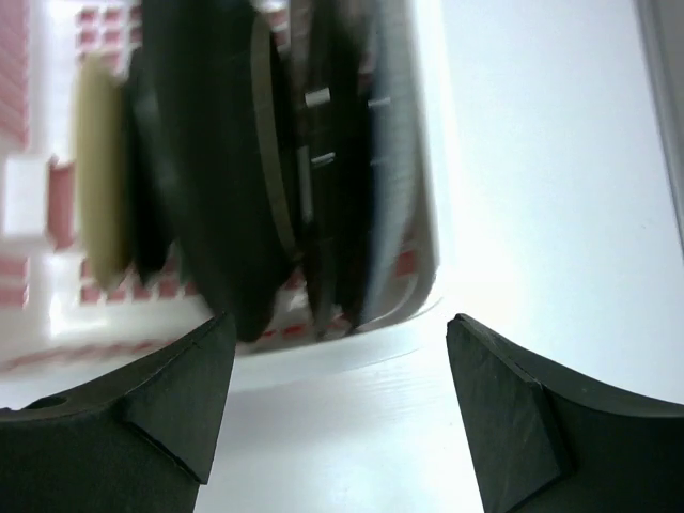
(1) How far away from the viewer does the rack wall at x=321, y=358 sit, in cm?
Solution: Depth: 21.2 cm.
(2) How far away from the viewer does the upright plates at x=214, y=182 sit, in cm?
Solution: Depth: 16.1 cm.
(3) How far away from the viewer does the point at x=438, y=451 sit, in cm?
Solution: Depth: 35.6 cm.
